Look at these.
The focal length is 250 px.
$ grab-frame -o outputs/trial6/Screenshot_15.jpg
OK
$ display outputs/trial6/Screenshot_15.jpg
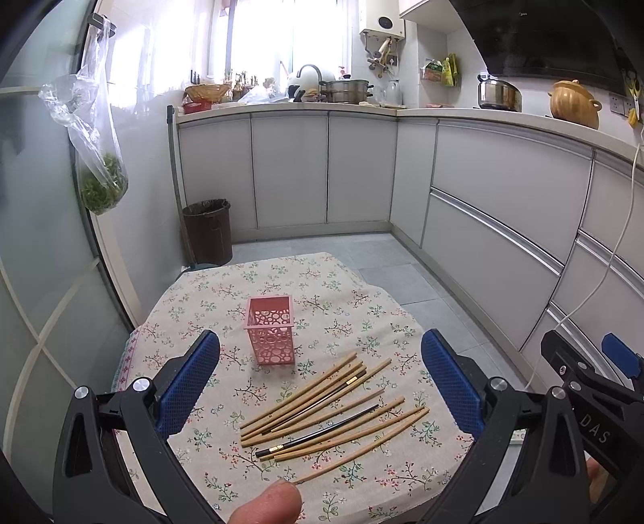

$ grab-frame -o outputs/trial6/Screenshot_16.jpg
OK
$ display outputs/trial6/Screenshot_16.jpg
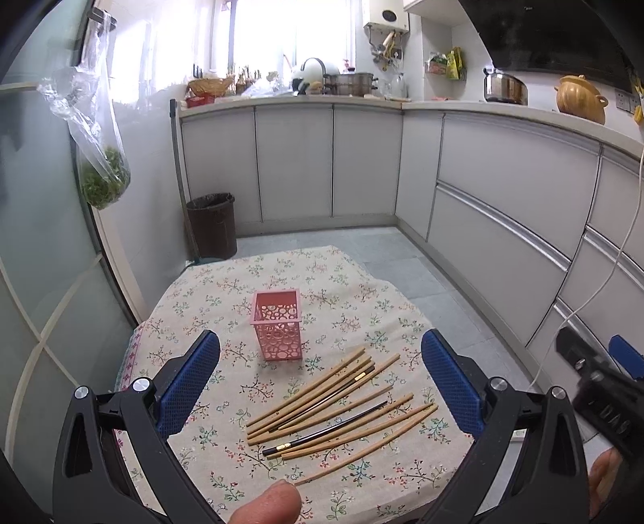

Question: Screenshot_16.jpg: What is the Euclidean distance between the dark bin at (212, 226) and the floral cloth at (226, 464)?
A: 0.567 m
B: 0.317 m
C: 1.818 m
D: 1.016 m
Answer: D: 1.016 m

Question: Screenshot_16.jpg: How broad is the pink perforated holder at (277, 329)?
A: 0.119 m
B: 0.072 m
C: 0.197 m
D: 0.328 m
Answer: B: 0.072 m

